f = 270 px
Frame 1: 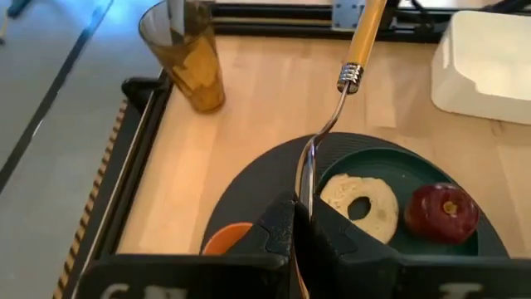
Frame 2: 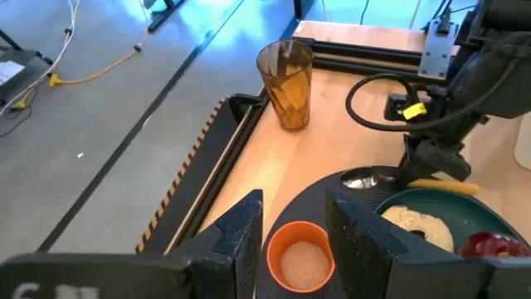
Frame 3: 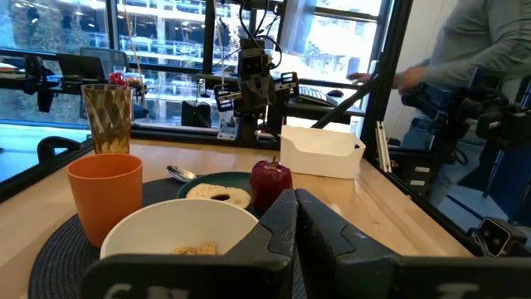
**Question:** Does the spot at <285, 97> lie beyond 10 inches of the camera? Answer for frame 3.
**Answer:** Yes

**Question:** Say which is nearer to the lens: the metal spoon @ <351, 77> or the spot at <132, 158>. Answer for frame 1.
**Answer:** The metal spoon @ <351, 77>

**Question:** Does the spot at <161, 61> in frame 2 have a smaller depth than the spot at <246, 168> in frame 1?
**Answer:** No

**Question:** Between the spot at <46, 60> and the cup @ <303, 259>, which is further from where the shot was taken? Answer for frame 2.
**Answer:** The spot at <46, 60>

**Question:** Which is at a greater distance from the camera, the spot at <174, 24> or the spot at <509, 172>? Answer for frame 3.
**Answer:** The spot at <174, 24>

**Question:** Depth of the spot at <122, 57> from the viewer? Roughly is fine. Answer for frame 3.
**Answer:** Approx. 94 inches

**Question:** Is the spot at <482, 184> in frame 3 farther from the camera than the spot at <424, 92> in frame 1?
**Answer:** Yes

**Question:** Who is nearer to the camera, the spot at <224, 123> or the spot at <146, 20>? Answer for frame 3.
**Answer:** The spot at <224, 123>

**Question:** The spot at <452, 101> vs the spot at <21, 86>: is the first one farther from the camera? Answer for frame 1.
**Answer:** No

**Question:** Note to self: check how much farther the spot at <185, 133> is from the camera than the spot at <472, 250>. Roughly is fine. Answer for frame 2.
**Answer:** Approx. 59 inches

